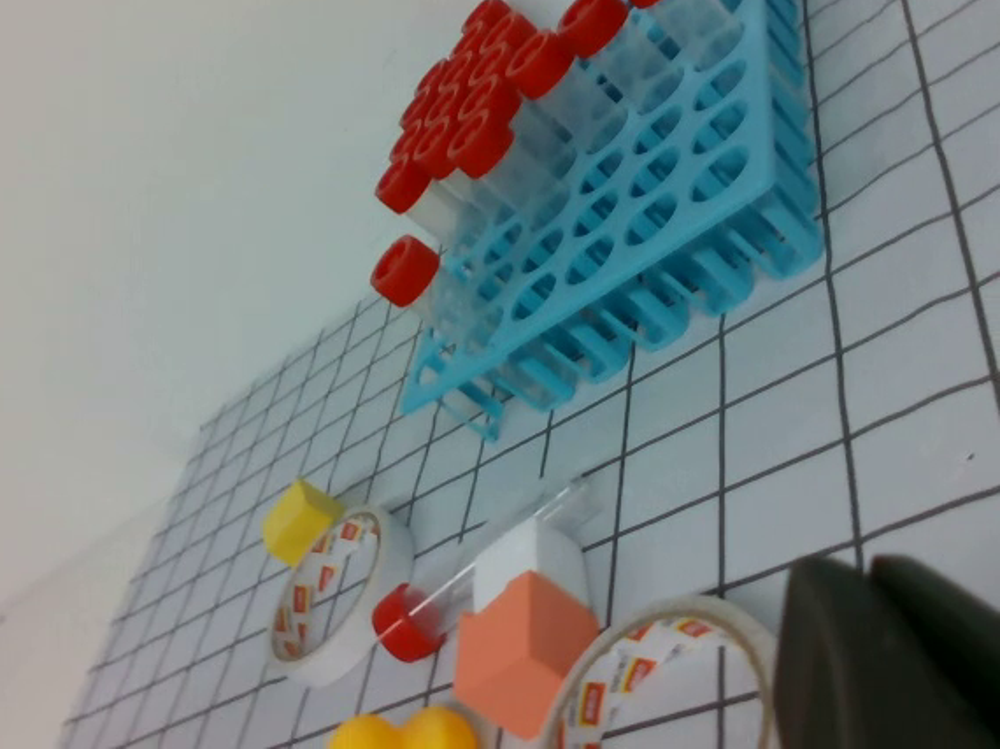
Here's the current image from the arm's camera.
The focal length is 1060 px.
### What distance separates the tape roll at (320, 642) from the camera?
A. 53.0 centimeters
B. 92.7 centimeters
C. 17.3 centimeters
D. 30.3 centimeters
A

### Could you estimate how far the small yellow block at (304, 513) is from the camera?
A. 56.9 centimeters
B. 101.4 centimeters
A

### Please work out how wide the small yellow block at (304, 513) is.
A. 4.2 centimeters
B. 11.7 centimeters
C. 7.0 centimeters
A

